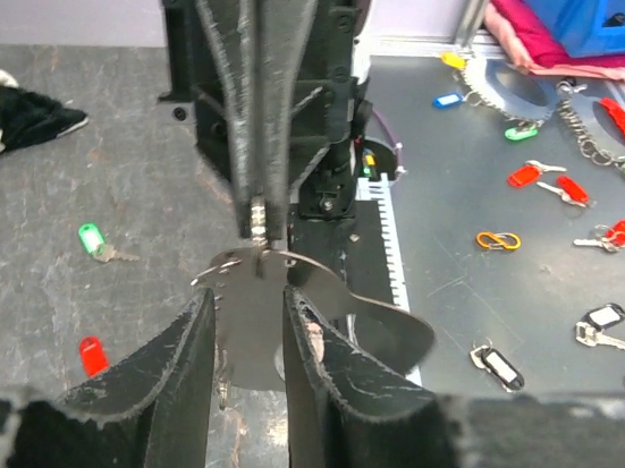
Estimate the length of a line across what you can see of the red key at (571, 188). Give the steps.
True span ≈ 4.9 cm
Endpoints: (559, 176), (587, 204)
Apparent span = √((587 − 559)² + (204 − 176)²) = 40 px
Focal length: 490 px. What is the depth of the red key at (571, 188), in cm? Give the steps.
Depth = focal length × true span / apparent span = 490 × 4.9 / 40 = 60.0 cm
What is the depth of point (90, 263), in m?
0.567
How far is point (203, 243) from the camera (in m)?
0.586
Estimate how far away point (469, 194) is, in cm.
63.4
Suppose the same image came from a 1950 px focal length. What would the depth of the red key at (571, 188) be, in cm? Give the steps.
Depth = focal length × true span / apparent span = 1950 × 4.9 / 40 = 238.9 cm
